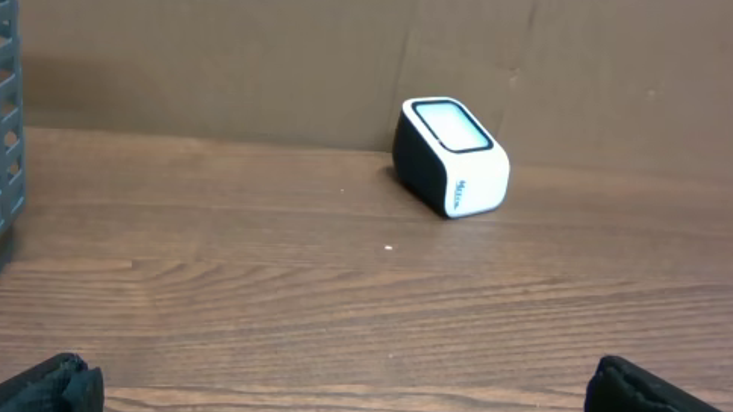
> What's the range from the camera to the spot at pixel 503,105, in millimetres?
About 648 millimetres
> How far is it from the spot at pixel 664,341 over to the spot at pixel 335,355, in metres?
About 0.265 metres
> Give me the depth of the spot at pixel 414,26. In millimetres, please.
About 580 millimetres
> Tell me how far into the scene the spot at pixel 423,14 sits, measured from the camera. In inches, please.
About 22.6 inches
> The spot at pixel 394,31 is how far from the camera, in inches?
About 22.8 inches
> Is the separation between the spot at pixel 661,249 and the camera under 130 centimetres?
Yes
